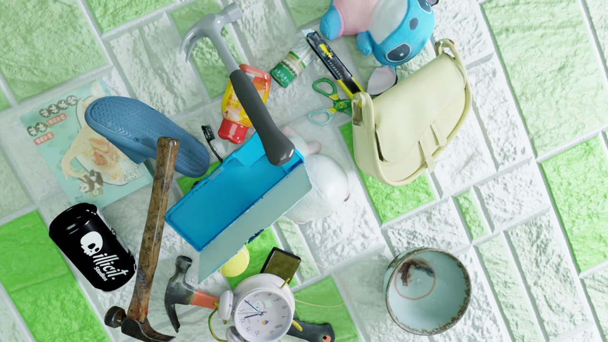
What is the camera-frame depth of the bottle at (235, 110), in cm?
76.0
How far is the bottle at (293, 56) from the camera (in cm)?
76.4
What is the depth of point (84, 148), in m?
0.72
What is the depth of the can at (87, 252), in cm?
72.6
